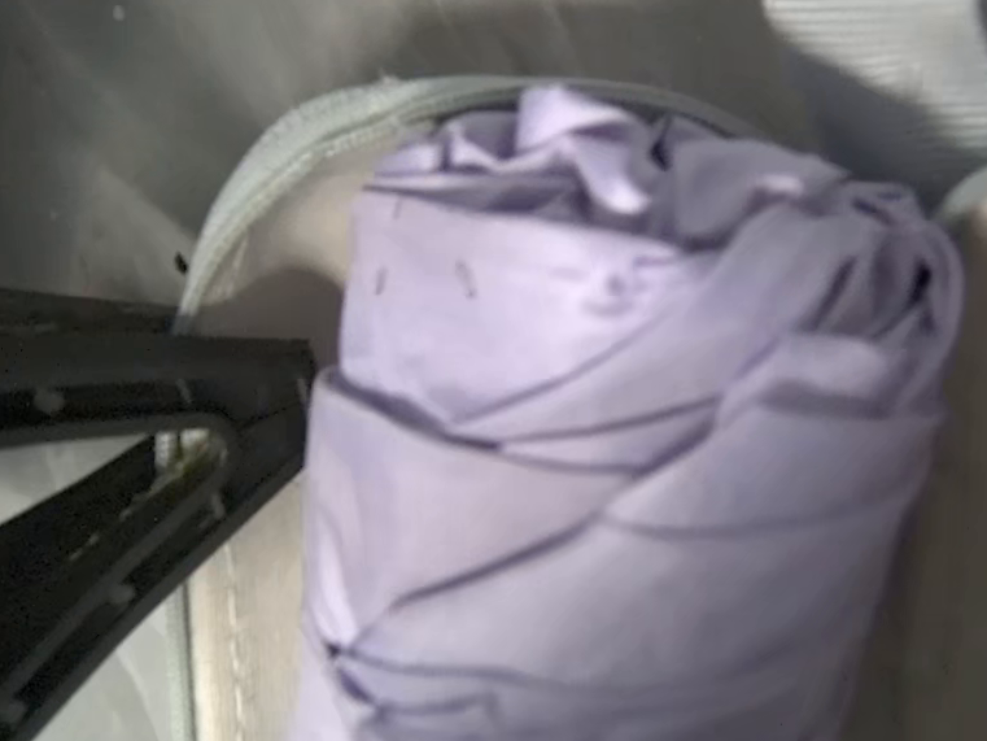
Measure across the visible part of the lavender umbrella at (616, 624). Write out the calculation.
True size ≈ 5.4 cm
Endpoints: (306, 566), (855, 670)
Size in pixels = √((855 - 306)² + (670 - 566)²) = 559 px
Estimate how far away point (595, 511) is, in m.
0.074
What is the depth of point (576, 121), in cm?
8.1
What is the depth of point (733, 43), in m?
0.109
